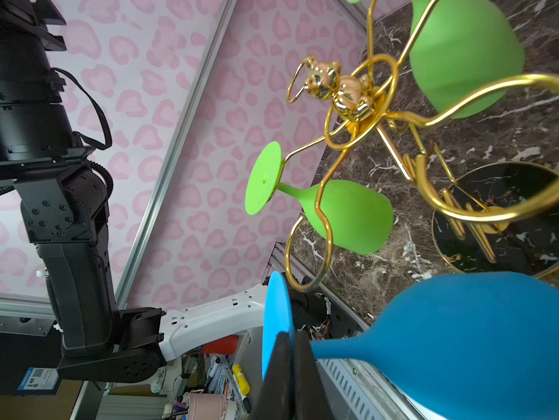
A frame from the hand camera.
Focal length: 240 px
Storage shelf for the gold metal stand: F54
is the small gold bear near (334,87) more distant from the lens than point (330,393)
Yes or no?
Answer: No
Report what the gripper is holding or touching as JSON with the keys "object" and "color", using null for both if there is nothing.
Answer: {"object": "wine glass", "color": "blue"}
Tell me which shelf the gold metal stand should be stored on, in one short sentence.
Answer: The gold metal stand should go on shelf F54.
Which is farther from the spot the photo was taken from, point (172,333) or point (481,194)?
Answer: Point (172,333)
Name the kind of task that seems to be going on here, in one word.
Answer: Organizing
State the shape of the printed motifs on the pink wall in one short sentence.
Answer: The motifs on the wall are heart-shaped.
